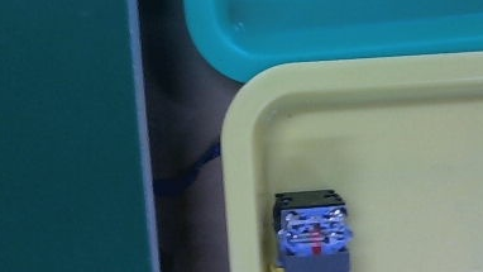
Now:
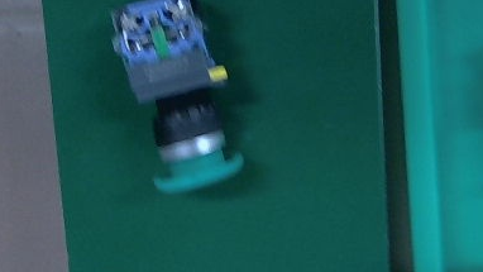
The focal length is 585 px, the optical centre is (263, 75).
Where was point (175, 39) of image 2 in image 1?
out of view
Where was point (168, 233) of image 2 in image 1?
out of view
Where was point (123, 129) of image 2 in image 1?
out of view
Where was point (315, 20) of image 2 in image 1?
out of view
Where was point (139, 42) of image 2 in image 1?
out of view
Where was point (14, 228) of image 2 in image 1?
out of view
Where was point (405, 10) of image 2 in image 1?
out of view
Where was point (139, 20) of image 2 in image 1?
out of view
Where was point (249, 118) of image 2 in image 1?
out of view
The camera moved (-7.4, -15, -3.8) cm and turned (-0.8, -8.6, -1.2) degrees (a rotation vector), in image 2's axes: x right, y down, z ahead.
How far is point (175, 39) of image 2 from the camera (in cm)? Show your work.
In image 1: out of view, so can't triangulate
Depth by eye ≈ 23.6 cm
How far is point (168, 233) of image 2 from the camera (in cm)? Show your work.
In image 1: out of view, so can't triangulate
Depth by eye ≈ 26.7 cm
